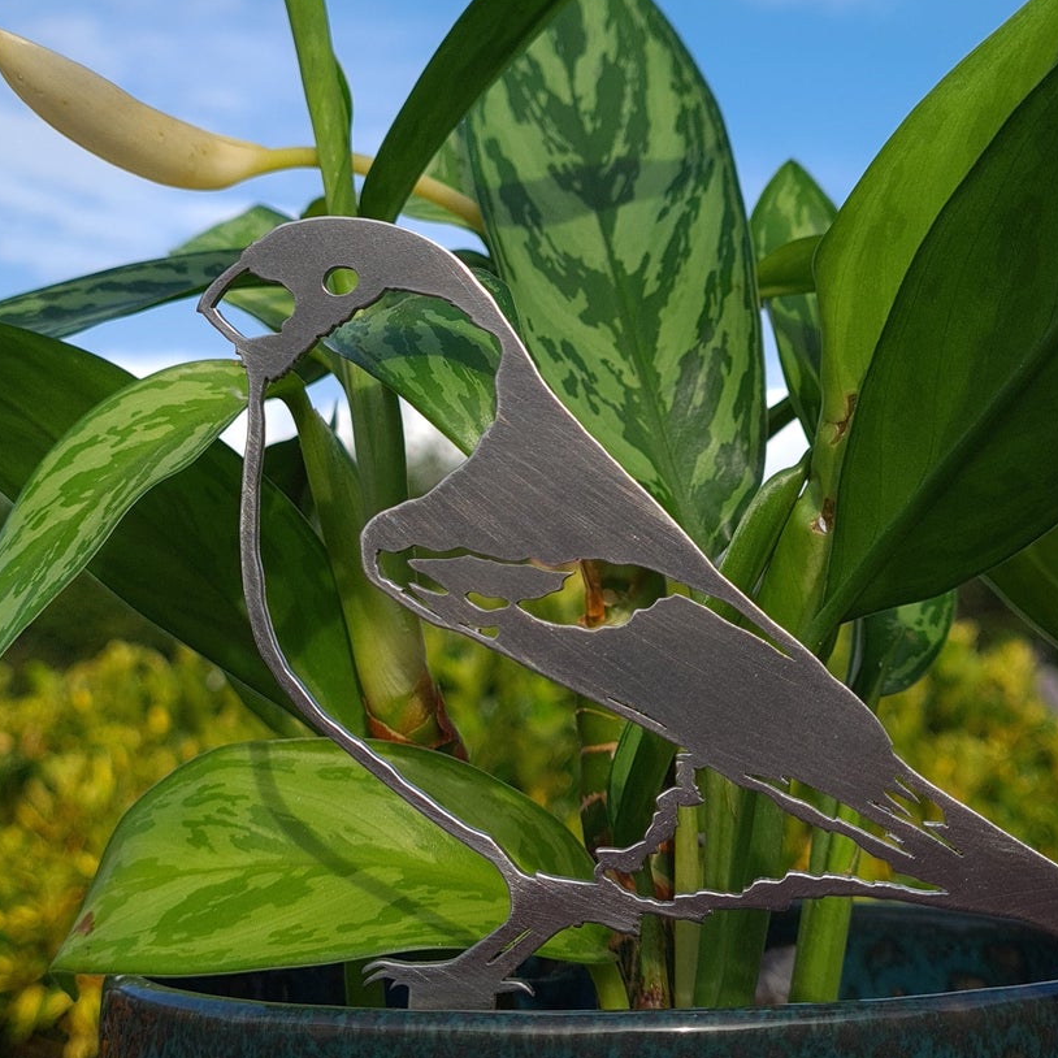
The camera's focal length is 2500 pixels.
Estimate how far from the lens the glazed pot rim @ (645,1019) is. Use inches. Depth: 11.8in.
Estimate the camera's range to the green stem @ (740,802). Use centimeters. Around 35.8cm.
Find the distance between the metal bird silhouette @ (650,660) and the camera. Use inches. Depth: 12.3in.
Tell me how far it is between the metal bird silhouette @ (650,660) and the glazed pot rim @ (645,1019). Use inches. Approximately 1.7in.
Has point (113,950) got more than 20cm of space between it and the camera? yep
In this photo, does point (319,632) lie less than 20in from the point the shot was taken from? yep
